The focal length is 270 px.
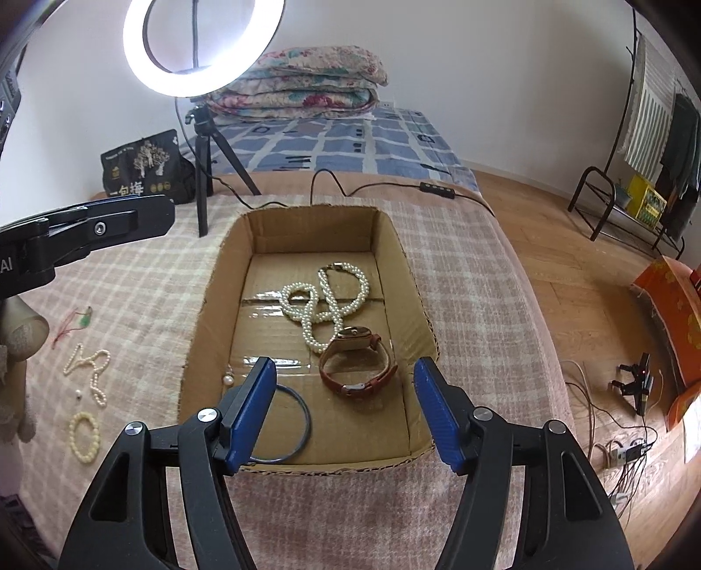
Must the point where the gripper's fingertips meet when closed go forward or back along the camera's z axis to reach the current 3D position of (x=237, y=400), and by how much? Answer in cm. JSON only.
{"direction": "back", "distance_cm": 4.7}

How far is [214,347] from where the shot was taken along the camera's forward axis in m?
0.206

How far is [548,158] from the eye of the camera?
1224mm

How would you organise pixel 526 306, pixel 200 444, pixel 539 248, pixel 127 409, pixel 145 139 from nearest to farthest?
pixel 200 444
pixel 127 409
pixel 526 306
pixel 145 139
pixel 539 248

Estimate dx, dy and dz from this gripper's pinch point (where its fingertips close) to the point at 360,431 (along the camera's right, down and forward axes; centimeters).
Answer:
(1.1, 7.3, 6.2)

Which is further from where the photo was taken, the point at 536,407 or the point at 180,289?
the point at 180,289

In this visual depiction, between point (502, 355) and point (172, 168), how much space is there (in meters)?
0.576

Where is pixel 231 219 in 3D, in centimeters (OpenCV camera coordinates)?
(-17.8, -11.3, 38.8)

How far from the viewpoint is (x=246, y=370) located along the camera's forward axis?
0.733 ft

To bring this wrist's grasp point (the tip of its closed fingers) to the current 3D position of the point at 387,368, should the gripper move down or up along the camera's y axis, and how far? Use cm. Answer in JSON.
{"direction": "down", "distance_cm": 2.5}

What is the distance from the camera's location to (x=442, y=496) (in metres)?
0.157

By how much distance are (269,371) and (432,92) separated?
5.214ft

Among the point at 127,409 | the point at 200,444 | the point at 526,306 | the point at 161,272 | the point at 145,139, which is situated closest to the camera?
the point at 200,444

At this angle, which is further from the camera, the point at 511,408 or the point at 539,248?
the point at 539,248

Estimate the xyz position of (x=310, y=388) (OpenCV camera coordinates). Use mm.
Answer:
(-28, 81, 214)

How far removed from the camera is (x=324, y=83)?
0.796 m

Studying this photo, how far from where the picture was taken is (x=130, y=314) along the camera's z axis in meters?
0.259

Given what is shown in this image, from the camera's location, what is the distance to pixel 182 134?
80.7 cm

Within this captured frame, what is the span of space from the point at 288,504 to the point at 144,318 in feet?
0.850

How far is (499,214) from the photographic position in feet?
3.546

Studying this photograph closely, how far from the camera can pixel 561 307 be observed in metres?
0.718

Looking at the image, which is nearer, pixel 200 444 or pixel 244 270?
pixel 200 444

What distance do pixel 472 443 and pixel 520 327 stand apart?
24.6cm

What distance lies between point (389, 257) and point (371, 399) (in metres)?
0.145

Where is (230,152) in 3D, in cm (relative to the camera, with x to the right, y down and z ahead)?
(-18.4, -22.2, 36.4)

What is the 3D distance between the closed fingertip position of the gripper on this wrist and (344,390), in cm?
8.3

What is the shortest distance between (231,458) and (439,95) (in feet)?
5.370
